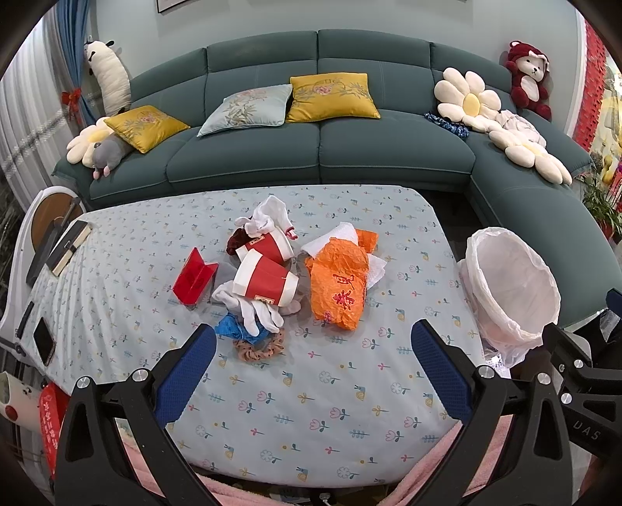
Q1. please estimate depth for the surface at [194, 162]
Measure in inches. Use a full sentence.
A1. From where the picture was taken, the surface at [194, 162] is about 35.4 inches away.

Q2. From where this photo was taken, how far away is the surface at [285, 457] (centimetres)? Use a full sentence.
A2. The depth of the surface at [285, 457] is 21.5 centimetres.

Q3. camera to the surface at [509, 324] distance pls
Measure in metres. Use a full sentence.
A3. The depth of the surface at [509, 324] is 0.267 metres.

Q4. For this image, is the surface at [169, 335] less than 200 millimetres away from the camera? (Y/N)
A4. N

